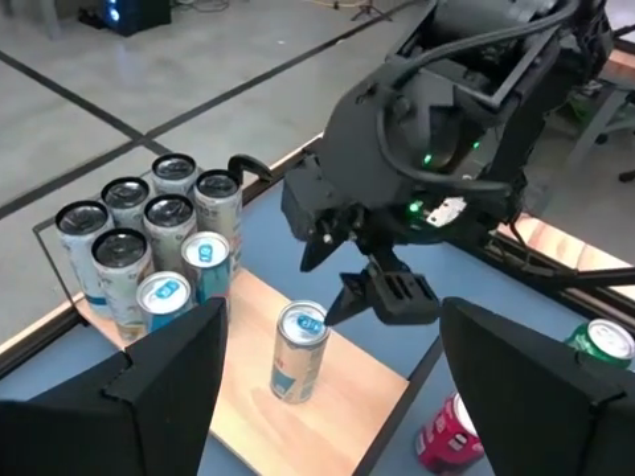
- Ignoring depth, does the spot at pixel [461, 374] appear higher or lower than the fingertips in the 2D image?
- Lower
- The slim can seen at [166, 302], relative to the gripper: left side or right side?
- Left
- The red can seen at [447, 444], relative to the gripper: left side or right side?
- Right
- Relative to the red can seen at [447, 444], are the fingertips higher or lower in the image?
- Higher
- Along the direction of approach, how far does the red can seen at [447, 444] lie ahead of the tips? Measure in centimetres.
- Roughly 25cm
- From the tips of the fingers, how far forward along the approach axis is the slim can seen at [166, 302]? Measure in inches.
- Roughly 11in
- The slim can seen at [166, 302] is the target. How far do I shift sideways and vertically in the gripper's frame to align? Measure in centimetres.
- 14cm left; 15cm down
